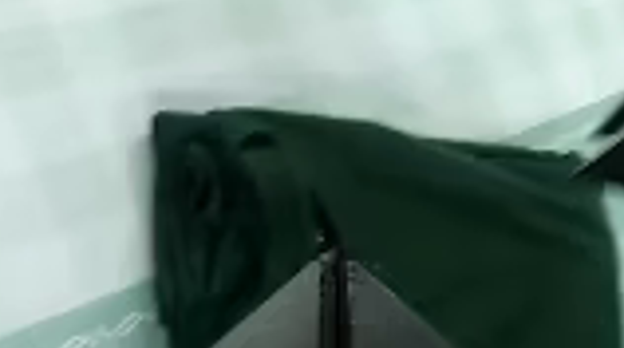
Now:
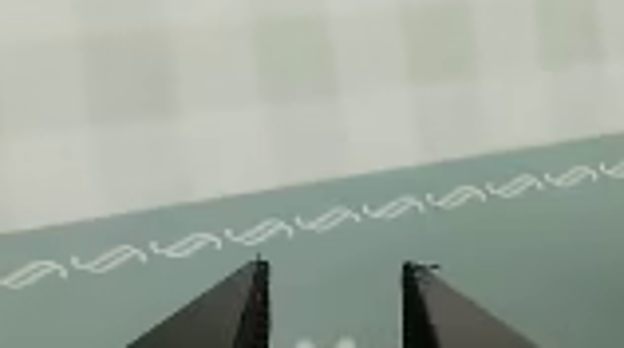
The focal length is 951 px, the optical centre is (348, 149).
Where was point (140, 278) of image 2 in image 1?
out of view
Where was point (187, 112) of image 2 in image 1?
out of view
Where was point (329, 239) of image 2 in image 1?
out of view
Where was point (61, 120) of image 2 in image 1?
out of view
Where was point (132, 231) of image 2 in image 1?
out of view
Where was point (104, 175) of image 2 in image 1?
out of view
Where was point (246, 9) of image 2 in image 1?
out of view
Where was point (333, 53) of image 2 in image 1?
out of view
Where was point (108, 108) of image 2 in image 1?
out of view
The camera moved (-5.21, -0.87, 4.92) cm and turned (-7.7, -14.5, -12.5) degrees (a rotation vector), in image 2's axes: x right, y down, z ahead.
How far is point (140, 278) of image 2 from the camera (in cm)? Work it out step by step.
Same point in image 1: out of view, so can't triangulate
Estimated depth ≈ 42.0 cm
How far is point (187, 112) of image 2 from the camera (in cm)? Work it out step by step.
Same point in image 1: out of view, so can't triangulate
Estimated depth ≈ 43.2 cm
